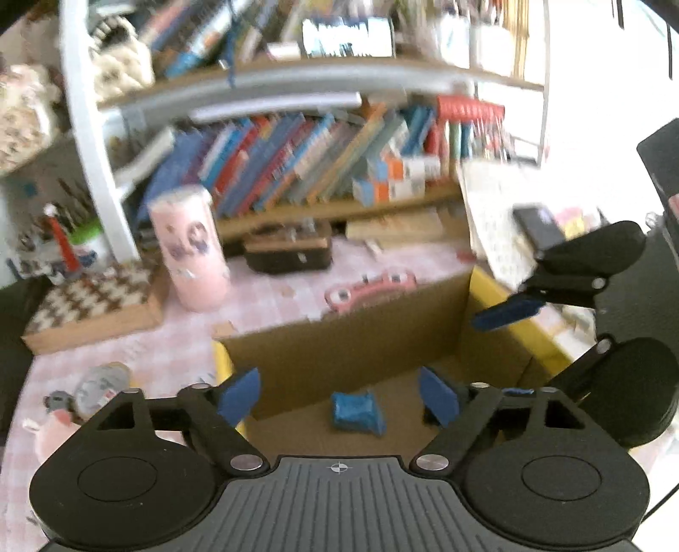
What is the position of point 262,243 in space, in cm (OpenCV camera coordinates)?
(-11.7, -7.3, 46.0)

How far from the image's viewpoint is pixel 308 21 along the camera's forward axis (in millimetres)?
385

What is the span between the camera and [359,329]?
0.849 feet

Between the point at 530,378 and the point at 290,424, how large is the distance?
0.222 metres

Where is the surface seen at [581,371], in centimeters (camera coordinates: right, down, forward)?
(10.8, 3.6, 11.0)

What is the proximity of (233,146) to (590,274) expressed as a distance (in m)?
0.553

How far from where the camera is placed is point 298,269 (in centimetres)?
47.7

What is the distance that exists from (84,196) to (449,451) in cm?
81.3

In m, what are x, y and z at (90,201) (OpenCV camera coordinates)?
(-0.574, -0.208, 0.536)

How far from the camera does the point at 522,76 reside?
52.9 centimetres

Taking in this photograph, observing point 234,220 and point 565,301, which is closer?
point 565,301

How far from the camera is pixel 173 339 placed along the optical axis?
0.380 m

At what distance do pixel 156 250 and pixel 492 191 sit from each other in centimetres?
60.5

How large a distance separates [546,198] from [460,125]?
27.1 cm

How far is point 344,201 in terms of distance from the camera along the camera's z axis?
1.998 feet

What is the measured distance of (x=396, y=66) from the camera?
0.438 m

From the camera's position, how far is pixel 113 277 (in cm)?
42.6

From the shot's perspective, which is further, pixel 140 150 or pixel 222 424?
pixel 140 150

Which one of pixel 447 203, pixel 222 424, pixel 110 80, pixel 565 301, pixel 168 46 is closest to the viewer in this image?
pixel 222 424

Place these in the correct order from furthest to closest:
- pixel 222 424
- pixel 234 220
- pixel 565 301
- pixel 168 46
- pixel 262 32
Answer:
pixel 234 220 → pixel 262 32 → pixel 168 46 → pixel 565 301 → pixel 222 424

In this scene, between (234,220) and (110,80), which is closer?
(110,80)

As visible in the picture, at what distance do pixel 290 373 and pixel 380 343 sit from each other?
8.2 cm

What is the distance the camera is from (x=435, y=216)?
1.986 feet
